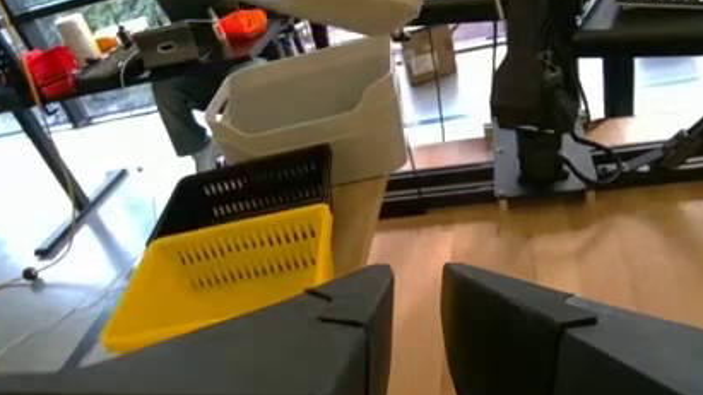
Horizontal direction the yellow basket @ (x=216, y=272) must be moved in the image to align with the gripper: right.
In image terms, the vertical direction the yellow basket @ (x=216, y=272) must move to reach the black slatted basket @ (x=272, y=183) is up.
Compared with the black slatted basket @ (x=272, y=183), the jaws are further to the right in the image.
